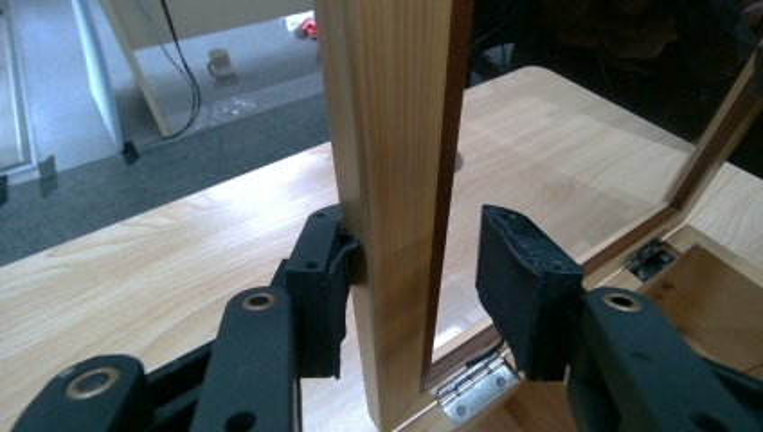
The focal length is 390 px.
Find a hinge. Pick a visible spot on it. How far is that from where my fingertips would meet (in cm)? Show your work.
Where the fingertips would meet: pixel (414, 242), depth ≈ 11.4 cm
Hinge: pixel (486, 382), depth ≈ 17.9 cm
Ahead = object depth - fingertip depth = 17.9 - 11.4 = 6.5 cm
Right of the fingertips ≈ 3.9 cm
Down from the fingertips ≈ 6.9 cm
Total distance = √(ahead² + right² + down²) = √(6.5² + 3.9² + 6.9²) = 10.3 cm
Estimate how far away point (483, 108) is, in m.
0.464
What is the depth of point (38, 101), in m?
1.621
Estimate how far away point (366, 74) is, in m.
0.064
